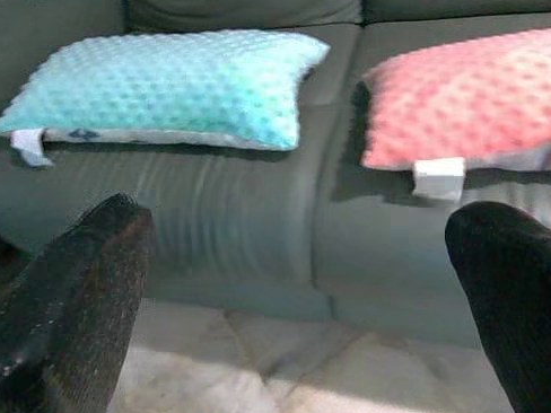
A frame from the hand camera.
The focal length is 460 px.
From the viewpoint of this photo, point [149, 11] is 37.1 in away.
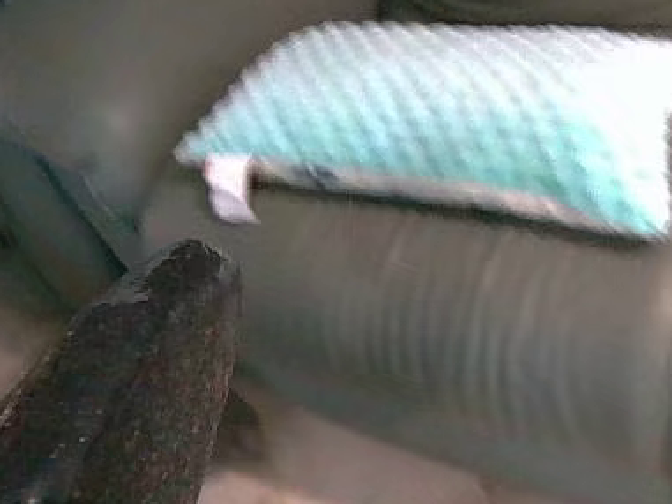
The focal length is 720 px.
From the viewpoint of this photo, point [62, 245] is 42.5 in away.
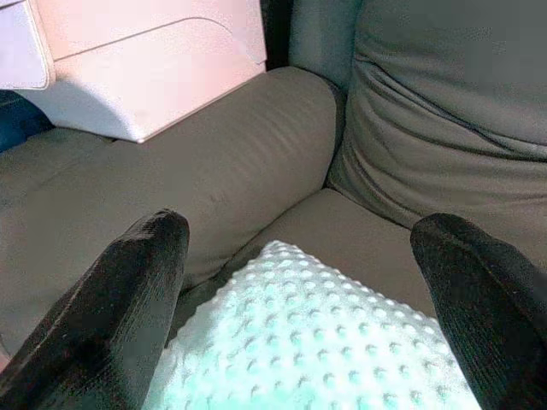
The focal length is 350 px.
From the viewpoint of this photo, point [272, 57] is 27.4 in away.
